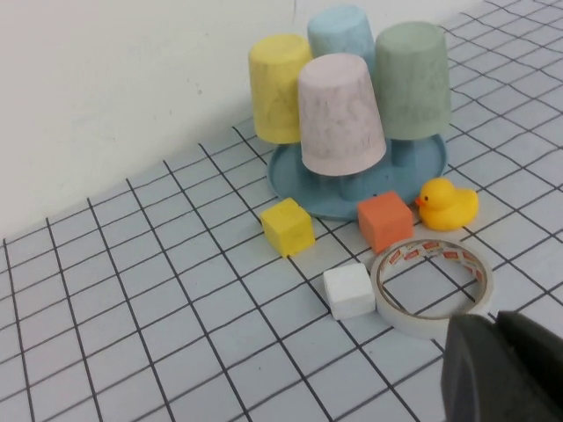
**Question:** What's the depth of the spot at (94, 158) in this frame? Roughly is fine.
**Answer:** Approx. 61 cm.

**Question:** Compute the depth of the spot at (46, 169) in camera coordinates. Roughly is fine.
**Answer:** Approx. 59 cm.

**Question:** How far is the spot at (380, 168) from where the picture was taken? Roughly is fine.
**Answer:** Approx. 56 cm.

